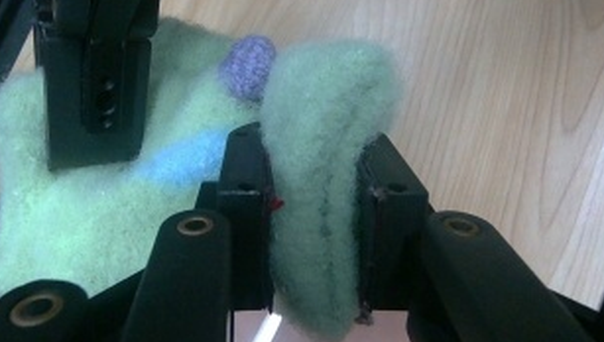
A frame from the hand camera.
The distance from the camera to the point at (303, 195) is 3 inches.
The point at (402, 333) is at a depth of 9 inches.
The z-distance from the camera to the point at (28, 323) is 2 inches.
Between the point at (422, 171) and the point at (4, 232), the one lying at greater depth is the point at (422, 171).
